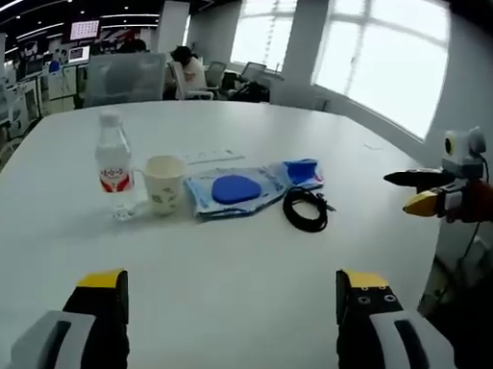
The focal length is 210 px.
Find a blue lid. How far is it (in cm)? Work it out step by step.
Position in the image: (233, 188)
Edges: (211, 189), (260, 189)
Span in the image = 260 - 211 = 49 px
Actual span ≈ 10.3 cm
Distance = focal length · actual span / span in the image = 210 · 10.3 / 49 = 44.1 cm
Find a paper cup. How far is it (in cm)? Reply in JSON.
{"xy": [166, 187], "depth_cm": 30.7}
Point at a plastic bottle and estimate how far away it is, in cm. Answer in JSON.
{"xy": [112, 152], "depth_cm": 24.2}
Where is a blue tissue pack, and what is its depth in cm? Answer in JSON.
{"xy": [252, 187], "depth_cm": 42.5}
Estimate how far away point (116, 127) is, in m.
0.24
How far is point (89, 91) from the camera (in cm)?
81.0
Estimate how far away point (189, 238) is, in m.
0.31
